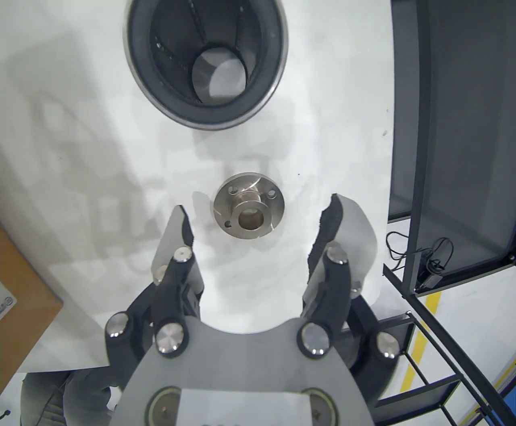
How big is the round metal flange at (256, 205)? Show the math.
True span ≈ 5.5 cm
Edges: (213, 205), (284, 205)
Span in the image = 284 - 213 = 71 px
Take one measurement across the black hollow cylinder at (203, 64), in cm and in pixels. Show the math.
True span ≈ 5.0 cm
Edges: (129, 64), (284, 64)
Span in the image = 284 - 129 = 155 px
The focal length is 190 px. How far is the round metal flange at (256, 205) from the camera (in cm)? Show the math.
Distance from the camera = focal length · true span / span in the image = 190 · 5.5 / 71 = 14.7 cm
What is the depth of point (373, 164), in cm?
15.1
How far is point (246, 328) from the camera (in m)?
0.225
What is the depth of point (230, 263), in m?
0.183
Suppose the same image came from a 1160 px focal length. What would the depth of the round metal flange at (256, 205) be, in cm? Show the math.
Distance from the camera = focal length · true span / span in the image = 1160 · 5.5 / 71 = 89.9 cm
